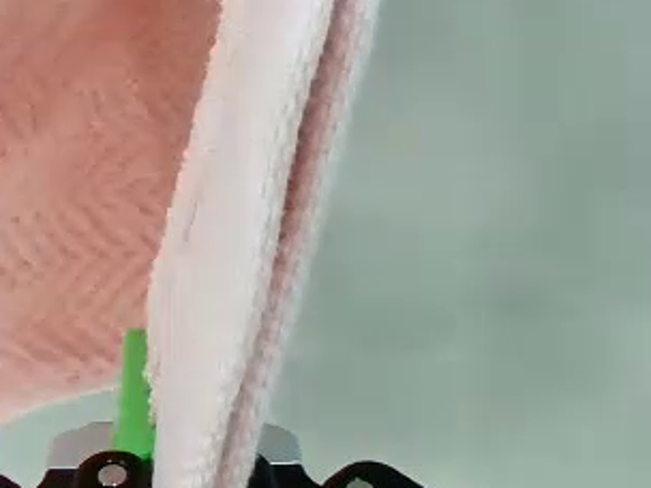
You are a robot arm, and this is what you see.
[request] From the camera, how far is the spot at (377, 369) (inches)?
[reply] Estimated at 22.3 in.
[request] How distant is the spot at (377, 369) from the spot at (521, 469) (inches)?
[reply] roughly 5.6 in
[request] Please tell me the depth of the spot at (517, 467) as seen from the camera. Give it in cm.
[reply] It's about 57.5 cm away.
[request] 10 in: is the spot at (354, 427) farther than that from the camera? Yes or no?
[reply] yes
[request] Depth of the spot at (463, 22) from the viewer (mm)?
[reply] It's about 485 mm away.
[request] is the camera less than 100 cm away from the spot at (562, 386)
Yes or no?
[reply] yes
